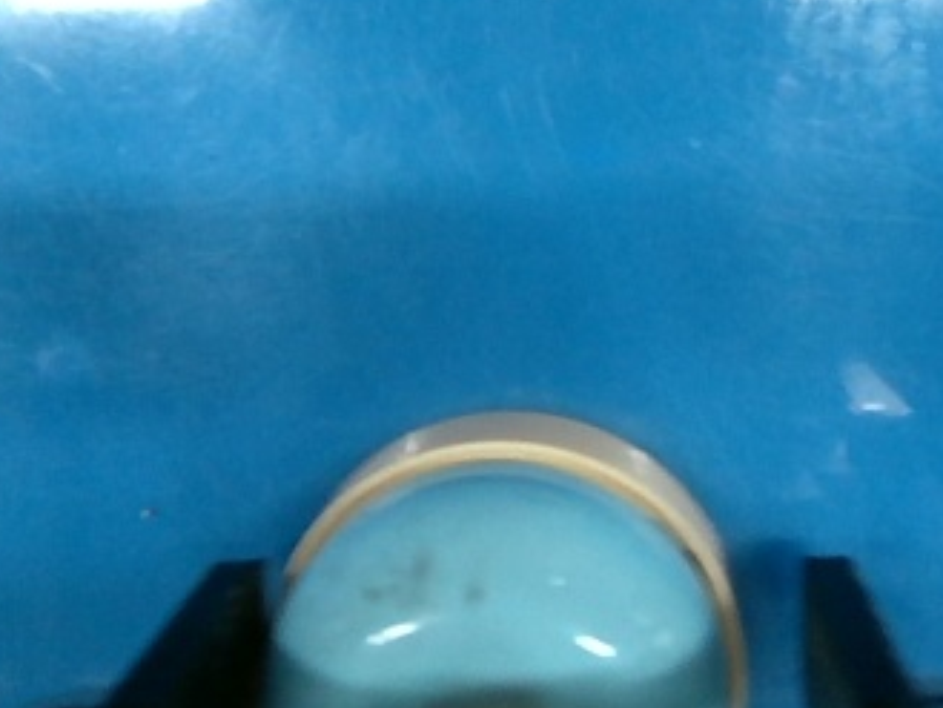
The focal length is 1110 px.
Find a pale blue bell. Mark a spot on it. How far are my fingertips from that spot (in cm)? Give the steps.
Where the fingertips would meet: at (532, 594), depth ≈ 16.4 cm
Pale blue bell: at (505, 603), depth ≈ 12.5 cm
Forward = object depth - fingertip depth = 12.5 - 16.4 = -3.9 cm
Right of the fingertips ≈ 0.0 cm
Down from the fingertips ≈ -1.3 cm
Straight-line distance = sqrt(forward^2 + right^2 + down^2) = sqrt((-3.9)^2 + 0.0^2 + (-1.3)^2) = 4.1 cm
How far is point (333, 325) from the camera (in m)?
0.155
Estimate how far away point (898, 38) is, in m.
0.150
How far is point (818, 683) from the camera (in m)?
0.137
